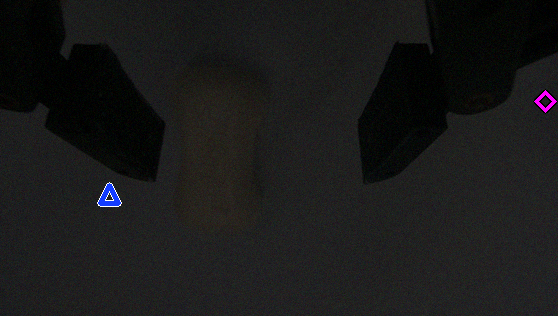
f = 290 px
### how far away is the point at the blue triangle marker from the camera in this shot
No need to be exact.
7 inches

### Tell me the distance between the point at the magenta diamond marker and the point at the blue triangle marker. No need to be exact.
11 inches

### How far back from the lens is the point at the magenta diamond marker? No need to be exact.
6 inches

